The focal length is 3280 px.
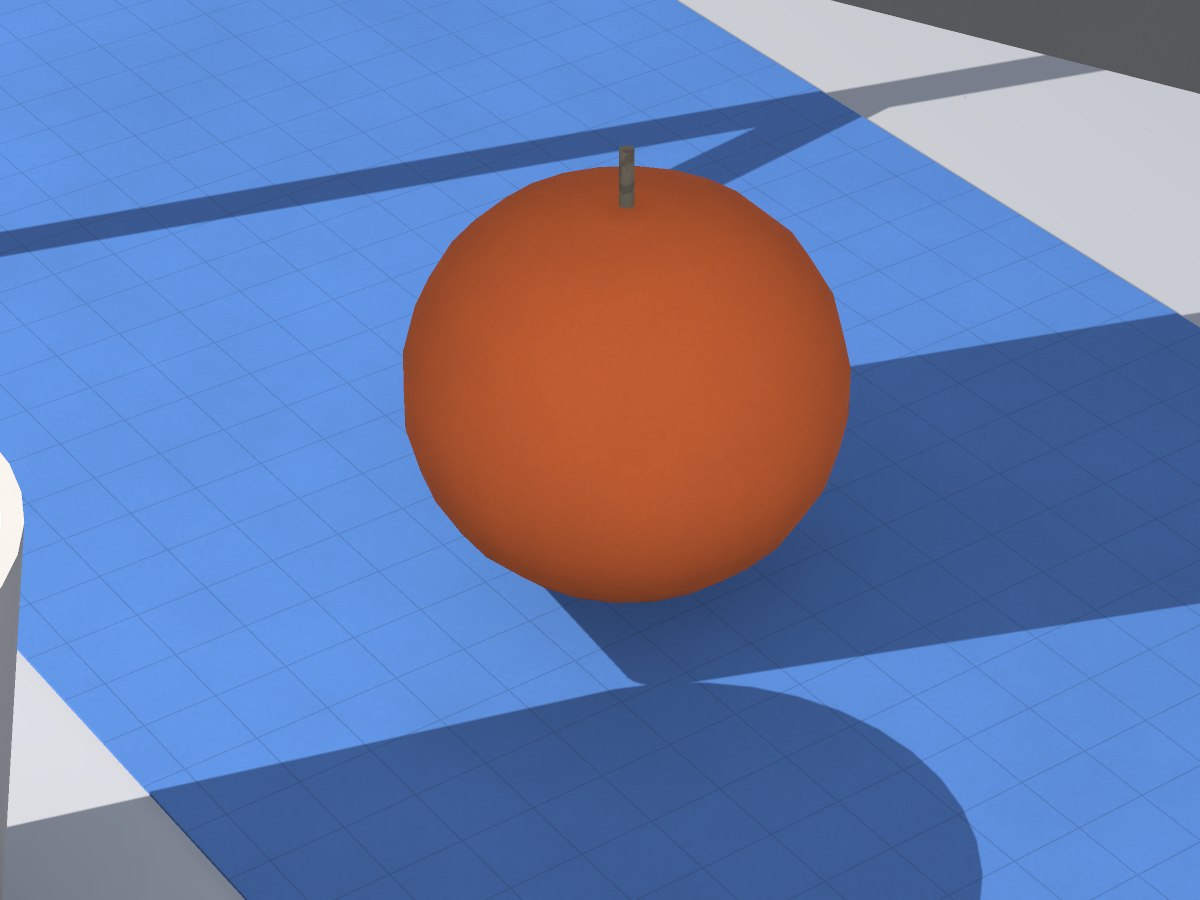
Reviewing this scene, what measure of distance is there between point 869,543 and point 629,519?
0.066 m

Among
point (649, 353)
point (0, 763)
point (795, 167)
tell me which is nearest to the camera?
point (0, 763)

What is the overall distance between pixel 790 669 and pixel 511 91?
204 millimetres

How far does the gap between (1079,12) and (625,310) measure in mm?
544

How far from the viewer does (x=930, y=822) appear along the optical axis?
1.662ft

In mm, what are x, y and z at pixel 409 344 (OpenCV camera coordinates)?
(-31, -17, 538)

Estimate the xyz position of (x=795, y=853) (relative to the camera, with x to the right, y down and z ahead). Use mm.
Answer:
(30, 62, 501)

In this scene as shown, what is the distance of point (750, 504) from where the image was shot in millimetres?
521

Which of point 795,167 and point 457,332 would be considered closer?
point 457,332

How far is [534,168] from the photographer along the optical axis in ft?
2.209

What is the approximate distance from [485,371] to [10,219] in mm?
175

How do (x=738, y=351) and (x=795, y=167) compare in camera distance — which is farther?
(x=795, y=167)

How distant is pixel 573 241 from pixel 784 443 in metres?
0.046

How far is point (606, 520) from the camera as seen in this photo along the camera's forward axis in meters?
0.516

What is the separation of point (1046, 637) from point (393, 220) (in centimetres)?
17.8

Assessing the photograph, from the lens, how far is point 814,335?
0.526 m

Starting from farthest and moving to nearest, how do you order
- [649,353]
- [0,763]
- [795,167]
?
[795,167], [649,353], [0,763]

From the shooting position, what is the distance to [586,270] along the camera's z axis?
1.689ft

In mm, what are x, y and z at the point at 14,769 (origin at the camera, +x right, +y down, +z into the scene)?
(-92, 50, 518)

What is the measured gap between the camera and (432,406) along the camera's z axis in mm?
526

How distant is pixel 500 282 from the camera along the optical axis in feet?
1.704

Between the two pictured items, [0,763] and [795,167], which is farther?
[795,167]

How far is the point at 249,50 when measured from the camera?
28.18 inches
